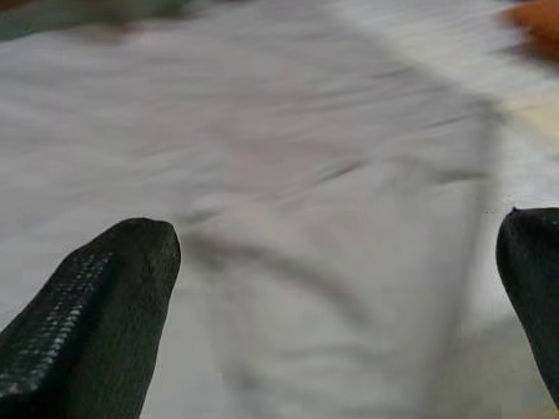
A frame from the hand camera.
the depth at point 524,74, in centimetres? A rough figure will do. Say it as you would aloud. eighty-one centimetres
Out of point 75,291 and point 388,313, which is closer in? point 75,291
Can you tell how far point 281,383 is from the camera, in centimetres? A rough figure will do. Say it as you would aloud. thirty-seven centimetres
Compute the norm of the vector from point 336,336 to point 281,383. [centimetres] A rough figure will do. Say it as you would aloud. five centimetres
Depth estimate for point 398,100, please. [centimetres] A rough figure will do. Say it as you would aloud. seventy-six centimetres
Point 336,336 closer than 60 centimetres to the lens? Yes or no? yes
